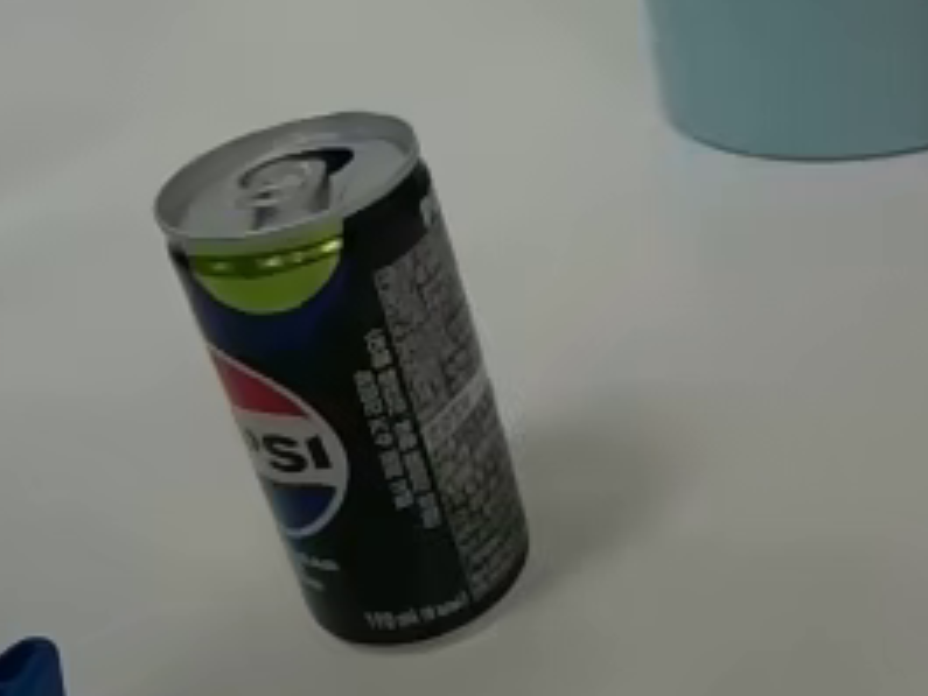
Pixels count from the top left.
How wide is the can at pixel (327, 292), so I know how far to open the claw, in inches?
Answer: 2.0 in
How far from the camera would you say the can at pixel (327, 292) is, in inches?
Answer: 9.8 in
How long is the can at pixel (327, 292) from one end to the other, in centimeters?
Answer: 11.2 cm
